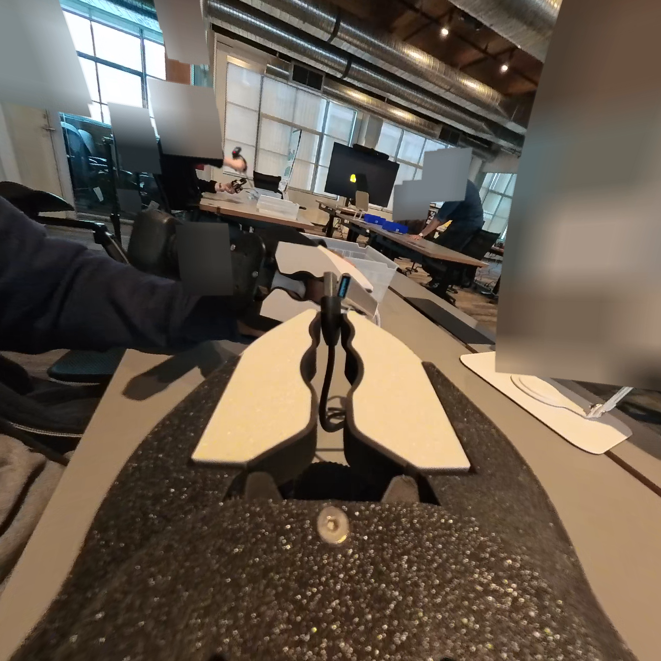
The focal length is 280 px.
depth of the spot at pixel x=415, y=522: 5.1cm
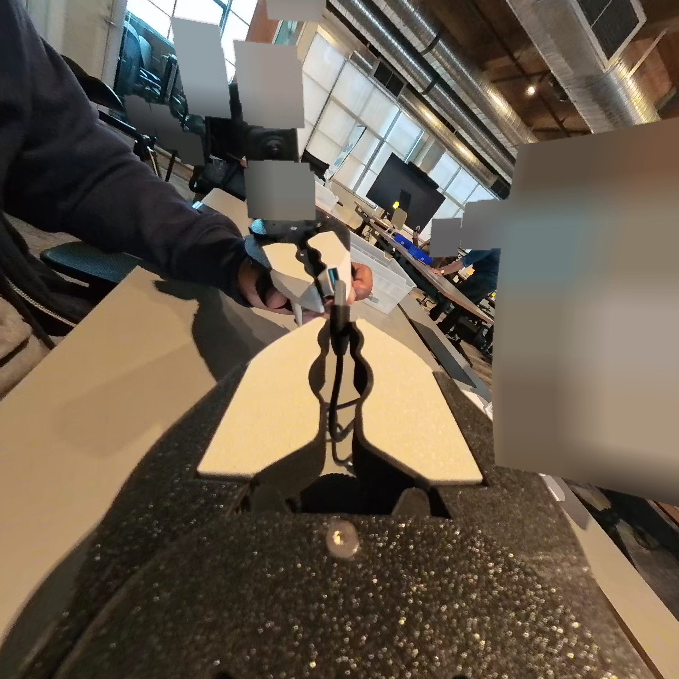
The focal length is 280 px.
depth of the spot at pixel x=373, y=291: 68.8cm
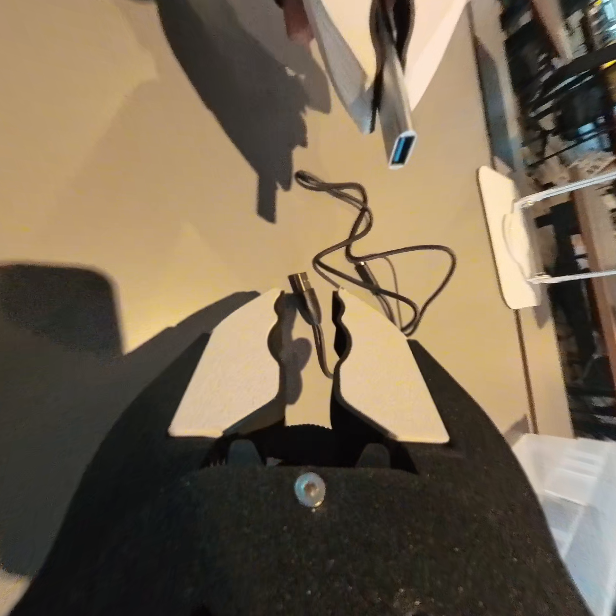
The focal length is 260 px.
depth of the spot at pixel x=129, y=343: 12.5cm
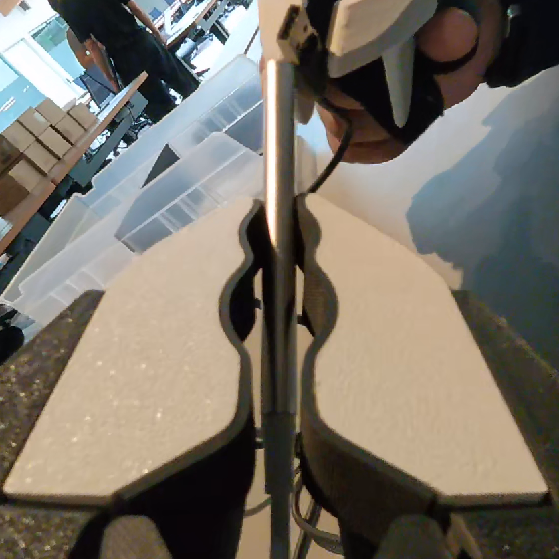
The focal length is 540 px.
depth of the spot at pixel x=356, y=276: 9.7cm
